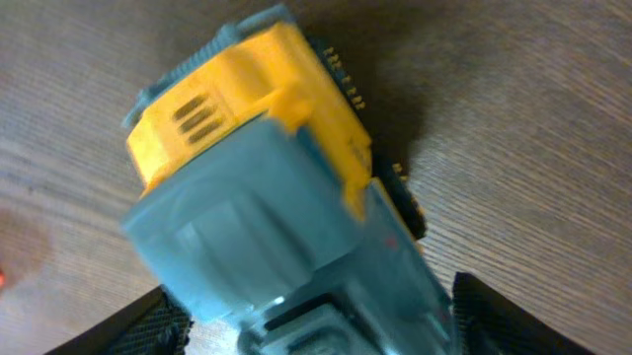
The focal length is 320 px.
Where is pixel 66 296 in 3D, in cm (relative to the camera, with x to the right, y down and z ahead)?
(-11.9, 5.8, 15.3)

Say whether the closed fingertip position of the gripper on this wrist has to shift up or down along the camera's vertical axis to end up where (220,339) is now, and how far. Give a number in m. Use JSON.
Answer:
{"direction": "down", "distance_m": 0.049}

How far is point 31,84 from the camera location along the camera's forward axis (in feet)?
0.373

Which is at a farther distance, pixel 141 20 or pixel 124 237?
pixel 124 237

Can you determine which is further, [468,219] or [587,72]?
[468,219]

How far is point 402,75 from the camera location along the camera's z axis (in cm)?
11.1

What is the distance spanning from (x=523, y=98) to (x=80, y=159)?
169 millimetres

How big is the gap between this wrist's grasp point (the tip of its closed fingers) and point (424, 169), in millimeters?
65

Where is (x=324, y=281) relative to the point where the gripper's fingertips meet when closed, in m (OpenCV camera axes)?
(0.002, -0.014, -0.032)

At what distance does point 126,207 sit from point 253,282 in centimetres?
9.9

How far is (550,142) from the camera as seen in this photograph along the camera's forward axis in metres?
0.120

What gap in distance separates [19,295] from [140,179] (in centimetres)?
9.5

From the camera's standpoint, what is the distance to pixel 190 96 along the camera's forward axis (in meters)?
0.074

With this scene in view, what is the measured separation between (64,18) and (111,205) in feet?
0.231

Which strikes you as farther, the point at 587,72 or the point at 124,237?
the point at 124,237

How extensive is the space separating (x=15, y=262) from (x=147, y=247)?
13.4cm

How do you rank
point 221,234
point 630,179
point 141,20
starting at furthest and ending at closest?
point 630,179, point 141,20, point 221,234

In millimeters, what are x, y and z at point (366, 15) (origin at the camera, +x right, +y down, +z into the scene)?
(17, -53, 104)

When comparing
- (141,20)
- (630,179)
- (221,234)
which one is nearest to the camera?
(221,234)

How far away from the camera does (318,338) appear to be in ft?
0.204

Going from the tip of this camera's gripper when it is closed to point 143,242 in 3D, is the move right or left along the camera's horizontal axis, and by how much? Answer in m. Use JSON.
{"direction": "left", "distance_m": 0.034}

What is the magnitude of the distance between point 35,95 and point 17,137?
0.067 ft

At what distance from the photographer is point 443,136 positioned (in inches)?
4.72

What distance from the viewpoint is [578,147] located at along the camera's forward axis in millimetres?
121

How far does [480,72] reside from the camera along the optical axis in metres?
0.111

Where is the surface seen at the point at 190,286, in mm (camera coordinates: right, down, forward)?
(-24, 22, 63)

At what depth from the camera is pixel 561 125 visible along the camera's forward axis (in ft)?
0.386
